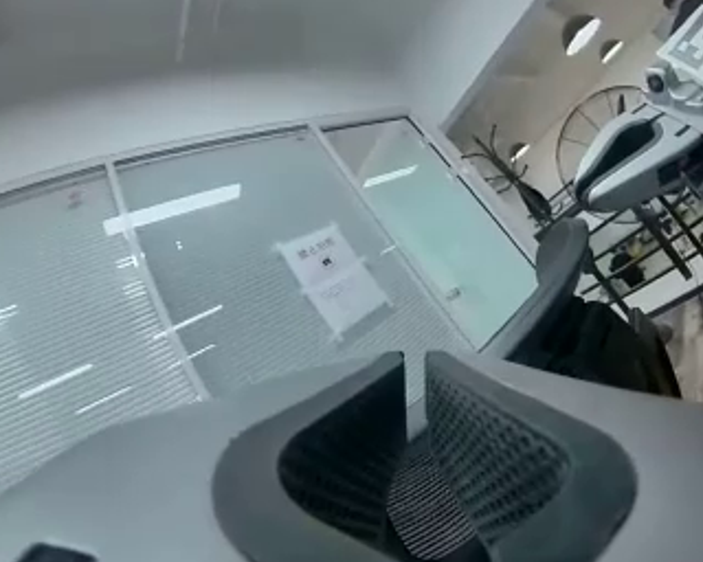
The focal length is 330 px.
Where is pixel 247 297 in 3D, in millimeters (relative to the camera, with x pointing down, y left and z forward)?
(73, 413, 1349)

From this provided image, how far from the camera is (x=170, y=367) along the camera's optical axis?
3.748 feet

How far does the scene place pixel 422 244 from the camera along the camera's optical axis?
6.557 ft

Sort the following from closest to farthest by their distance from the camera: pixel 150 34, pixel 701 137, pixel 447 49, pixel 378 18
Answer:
pixel 701 137 < pixel 150 34 < pixel 447 49 < pixel 378 18

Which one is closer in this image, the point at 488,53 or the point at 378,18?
the point at 488,53

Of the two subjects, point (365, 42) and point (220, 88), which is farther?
point (365, 42)

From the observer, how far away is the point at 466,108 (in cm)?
221.6

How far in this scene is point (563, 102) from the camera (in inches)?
192.57

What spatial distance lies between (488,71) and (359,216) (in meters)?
1.511

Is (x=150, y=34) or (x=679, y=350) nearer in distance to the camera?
(x=679, y=350)

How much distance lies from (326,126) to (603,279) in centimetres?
201.3

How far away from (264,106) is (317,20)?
1.169 m

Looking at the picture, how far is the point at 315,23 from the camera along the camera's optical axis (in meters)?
2.200

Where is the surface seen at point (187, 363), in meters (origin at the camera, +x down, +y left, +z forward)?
(0.303, 0.571, 1.171)

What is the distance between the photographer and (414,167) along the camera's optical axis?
2201 millimetres

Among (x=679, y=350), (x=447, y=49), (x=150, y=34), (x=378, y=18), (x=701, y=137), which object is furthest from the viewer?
(x=378, y=18)

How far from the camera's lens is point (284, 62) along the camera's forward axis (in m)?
2.022

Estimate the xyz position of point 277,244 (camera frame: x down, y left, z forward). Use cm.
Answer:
(-15.4, 32.9, 149.1)

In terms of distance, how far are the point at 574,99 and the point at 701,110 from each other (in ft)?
22.646

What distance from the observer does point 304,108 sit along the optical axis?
1.909 metres

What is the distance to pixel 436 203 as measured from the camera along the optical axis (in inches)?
85.19

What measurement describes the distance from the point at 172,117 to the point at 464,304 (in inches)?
80.19

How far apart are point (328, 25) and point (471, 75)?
134.1cm
